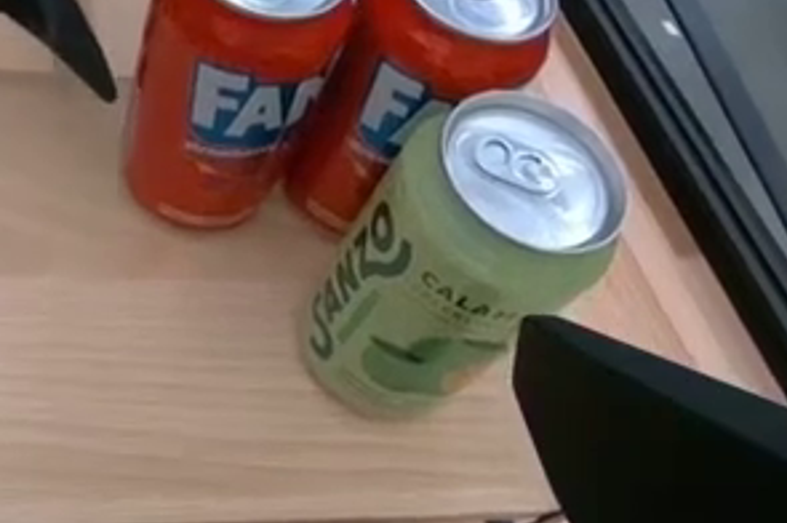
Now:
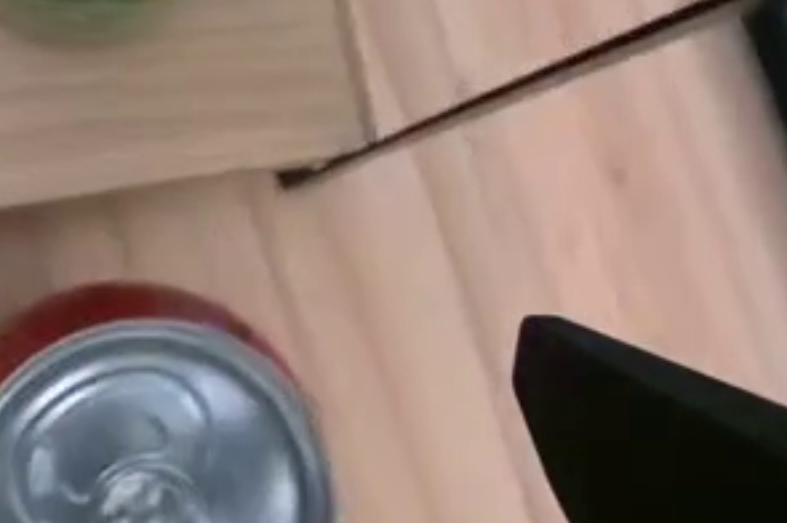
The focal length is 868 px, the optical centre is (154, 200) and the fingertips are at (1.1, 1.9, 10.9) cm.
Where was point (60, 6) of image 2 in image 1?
[389, 394]
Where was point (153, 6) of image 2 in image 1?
[442, 400]
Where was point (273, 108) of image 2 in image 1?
[493, 473]
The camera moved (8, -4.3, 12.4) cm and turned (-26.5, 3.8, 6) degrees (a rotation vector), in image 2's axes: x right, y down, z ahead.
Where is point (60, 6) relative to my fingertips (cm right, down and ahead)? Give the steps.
Same point in image 1: (389, 394)
Lens distortion: small
Without the rotation = (389, 394) rotated by (26.5, -3.8, -6) degrees = (327, -37)
Parallax in x = 327 − 60 = 267 px
Pixels from centre = 327 − 154 = 173 px
Depth = (focal length × move right − pixels from centre × move ahead) / parallax = (868 × 8 − 173 × 12.4) / 267 = (6944 − 2145.2) / 267 = 4798.8 / 267 = 18.0 cm
Right of the camera = (x − centre x) × depth / focal length = (60 − 154) × 18.0 / 868 = -1.9 cm
Down from the camera = (y − centre y) × depth / focal length = (6 − 200) × 18.0 / 868 = -4.0 cm
From the fingertips = (right, down, depth) − fingertips = (-1.9, -4.0, 18.0) − (1.1, 1.9, 10.9) = (-3.0, -5.9, 7.1) cm
If I closed now, would that point be between the fingertips? no
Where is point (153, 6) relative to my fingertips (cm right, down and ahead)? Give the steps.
Same point in image 1: (442, 400)
Lens distortion: small
Without the rotation = (442, 400) rotated by (26.5, -3.8, -6) degrees = (379, -36)
Parallax in x = 379 − 153 = 226 px
Pixels from centre = 379 − 154 = 225 px
Depth = (focal length × move right − pixels from centre × move ahead) / parallax = (868 × 8 − 225 × 12.4) / 226 = (6944 − 2790) / 226 = 4154 / 226 = 18.4 cm
Right of the camera = (x − centre x) × depth / focal length = (153 − 154) × 18.4 / 868 = 0.0 cm
Down from the camera = (y − centre y) × depth / focal length = (6 − 200) × 18.4 / 868 = -4.1 cm
From the fingertips = (right, down, depth) − fingertips = (0.0, -4.1, 18.4) − (1.1, 1.9, 10.9) = (-1.1, -6.0, 7.5) cm
If I closed now, would that point be between the fingertips? no
